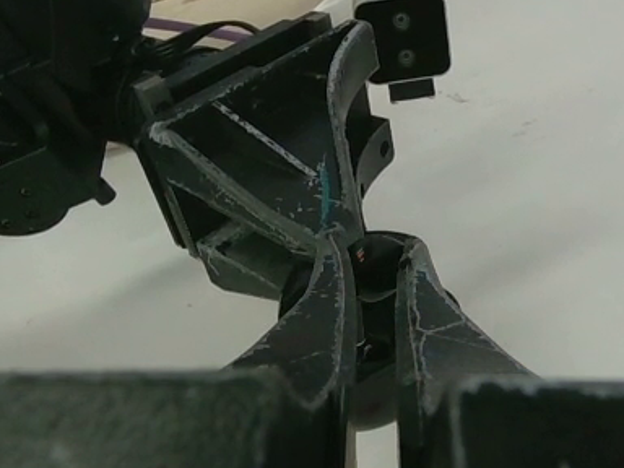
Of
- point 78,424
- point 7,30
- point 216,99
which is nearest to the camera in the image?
point 78,424

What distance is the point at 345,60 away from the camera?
9.10 inches

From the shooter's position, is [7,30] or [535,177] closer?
[7,30]

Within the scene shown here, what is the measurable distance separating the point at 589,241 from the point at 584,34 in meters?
0.24

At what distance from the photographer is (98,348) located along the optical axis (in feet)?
1.36

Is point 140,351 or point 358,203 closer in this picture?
point 358,203

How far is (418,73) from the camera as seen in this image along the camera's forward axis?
0.960 feet

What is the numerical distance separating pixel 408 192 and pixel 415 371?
37.9 cm

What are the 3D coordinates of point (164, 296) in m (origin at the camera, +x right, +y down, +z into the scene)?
(-0.094, 0.040, 0.433)

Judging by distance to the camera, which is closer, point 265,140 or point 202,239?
point 265,140

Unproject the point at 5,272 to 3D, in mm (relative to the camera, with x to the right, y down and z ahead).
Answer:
(-215, 26, 480)

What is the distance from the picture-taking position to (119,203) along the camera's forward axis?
50.6cm

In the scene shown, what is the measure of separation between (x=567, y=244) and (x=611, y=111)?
0.470 feet

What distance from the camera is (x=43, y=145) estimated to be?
291 mm

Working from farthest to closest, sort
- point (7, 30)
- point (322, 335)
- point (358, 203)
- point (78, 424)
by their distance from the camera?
point (7, 30) → point (358, 203) → point (322, 335) → point (78, 424)

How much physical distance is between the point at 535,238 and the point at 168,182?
26.4 cm

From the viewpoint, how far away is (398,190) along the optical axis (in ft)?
1.48

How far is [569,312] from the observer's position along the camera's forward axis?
1.177 ft

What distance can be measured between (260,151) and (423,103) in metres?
0.34

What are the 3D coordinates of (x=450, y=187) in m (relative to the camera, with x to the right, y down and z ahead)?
(0.099, -0.033, 0.444)

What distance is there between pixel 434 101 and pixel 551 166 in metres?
0.12

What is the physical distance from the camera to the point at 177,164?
8.08 inches

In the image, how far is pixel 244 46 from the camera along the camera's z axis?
9.44 inches
